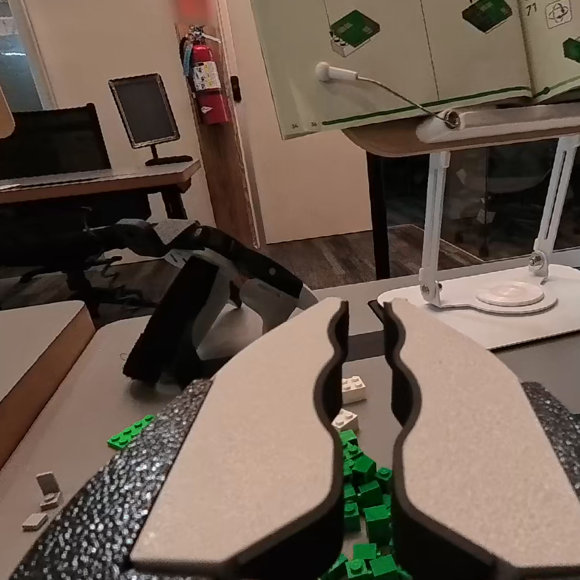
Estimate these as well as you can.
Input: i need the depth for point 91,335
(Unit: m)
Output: 0.501 meters
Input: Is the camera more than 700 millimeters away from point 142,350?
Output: nope
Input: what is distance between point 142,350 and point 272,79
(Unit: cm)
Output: 20.1 centimeters
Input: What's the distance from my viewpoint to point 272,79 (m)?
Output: 0.320 meters
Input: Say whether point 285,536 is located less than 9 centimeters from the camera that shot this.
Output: yep
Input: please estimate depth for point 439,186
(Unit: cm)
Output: 38.1 centimeters
